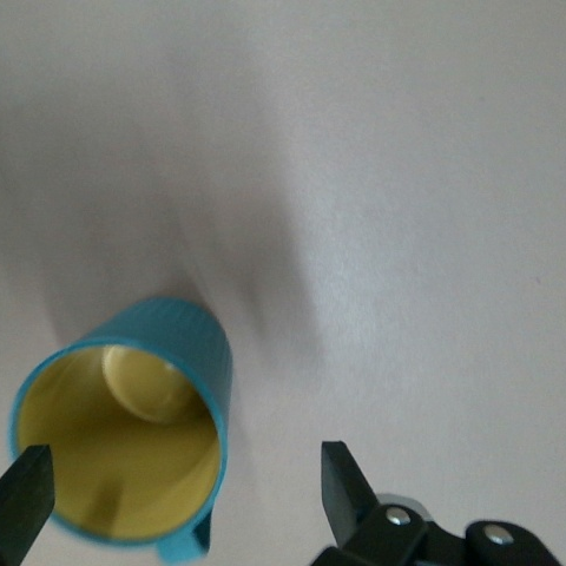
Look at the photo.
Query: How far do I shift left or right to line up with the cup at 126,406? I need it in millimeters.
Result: Should be 37 mm left.
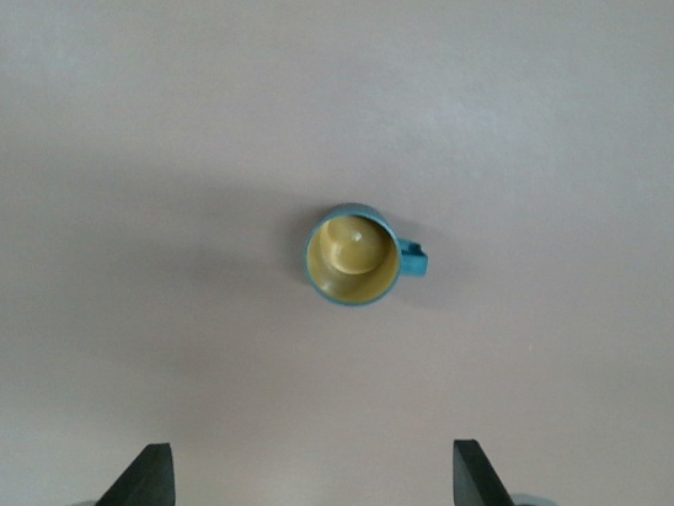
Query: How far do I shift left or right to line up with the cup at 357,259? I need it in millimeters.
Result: Should be 26 mm right.
